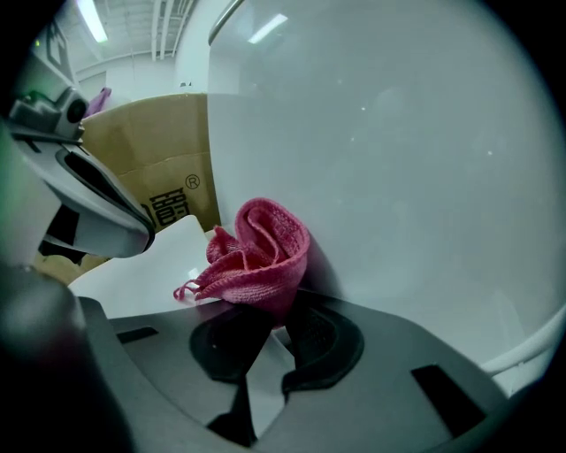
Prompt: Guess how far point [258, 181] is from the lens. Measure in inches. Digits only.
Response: 3.8

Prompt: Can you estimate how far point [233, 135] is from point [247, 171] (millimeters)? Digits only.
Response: 39

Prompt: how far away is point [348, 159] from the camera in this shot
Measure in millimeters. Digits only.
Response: 45

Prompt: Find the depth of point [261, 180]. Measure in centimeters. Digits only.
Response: 9.4

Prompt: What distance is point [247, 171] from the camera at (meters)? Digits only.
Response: 0.105

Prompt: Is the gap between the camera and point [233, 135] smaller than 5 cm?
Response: No

